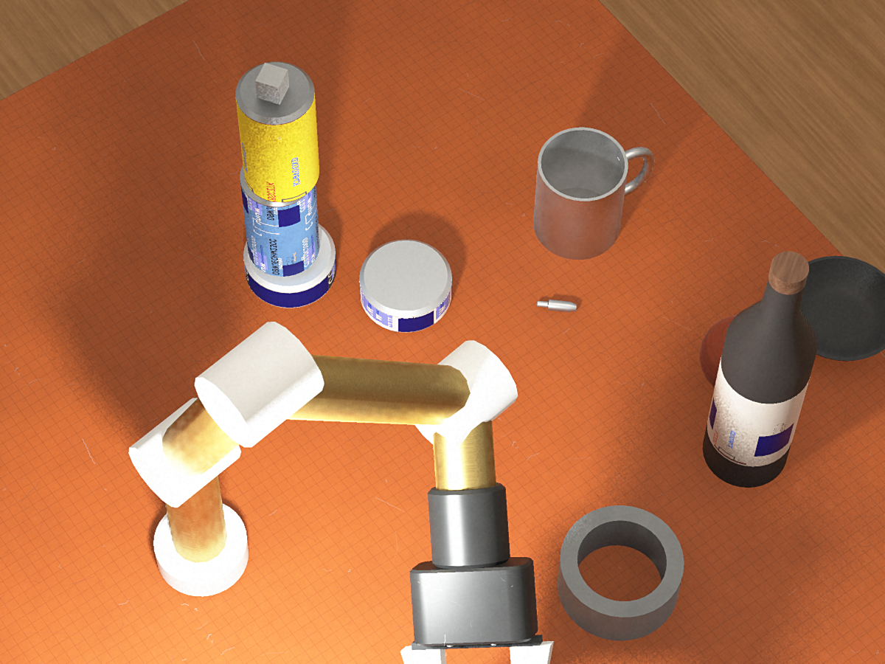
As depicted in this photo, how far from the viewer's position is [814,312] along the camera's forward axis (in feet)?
7.20

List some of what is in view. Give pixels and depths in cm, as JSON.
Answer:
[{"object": "can", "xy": [279, 136], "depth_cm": 198.0}, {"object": "bowl", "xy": [845, 308], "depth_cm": 219.6}]

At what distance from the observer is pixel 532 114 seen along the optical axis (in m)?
2.31

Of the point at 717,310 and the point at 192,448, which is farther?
the point at 717,310

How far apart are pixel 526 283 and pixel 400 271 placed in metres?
0.12

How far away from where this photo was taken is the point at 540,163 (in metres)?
2.17

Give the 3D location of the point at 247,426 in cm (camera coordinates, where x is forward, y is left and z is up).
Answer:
(161.3, 13.3, -6.4)

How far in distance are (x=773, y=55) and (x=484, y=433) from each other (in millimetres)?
1624

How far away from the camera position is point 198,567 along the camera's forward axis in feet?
6.62

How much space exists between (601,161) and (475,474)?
49.7 centimetres

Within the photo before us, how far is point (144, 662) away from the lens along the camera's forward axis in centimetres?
201.0

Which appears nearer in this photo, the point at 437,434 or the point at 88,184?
the point at 437,434

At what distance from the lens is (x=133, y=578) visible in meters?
2.05

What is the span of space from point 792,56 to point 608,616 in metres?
1.51

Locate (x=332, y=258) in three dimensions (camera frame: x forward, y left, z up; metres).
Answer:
(2.186, 0.101, 0.068)

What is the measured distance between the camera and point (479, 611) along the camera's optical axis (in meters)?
1.81

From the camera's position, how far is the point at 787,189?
10.498 feet
